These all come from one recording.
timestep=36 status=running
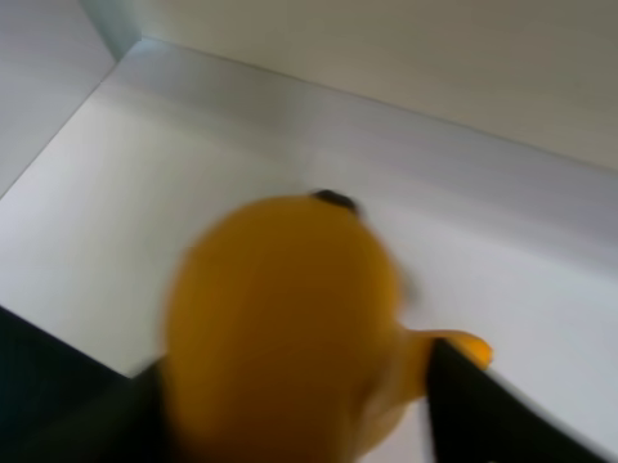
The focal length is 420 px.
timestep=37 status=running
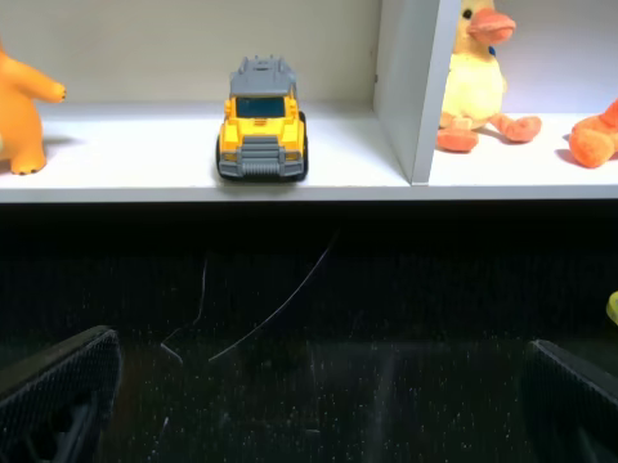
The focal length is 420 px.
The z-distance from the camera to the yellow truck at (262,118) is 28.0 cm.
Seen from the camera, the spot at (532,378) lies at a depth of 8.6 cm.
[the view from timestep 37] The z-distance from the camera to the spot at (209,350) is 28.7 cm.
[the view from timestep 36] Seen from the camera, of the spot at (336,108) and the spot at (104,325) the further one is the spot at (336,108).
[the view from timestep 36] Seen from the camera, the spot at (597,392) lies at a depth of 17.4 cm.
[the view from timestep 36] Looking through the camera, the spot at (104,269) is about 21.6 cm away.
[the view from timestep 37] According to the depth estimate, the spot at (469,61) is 34.1 cm from the camera.
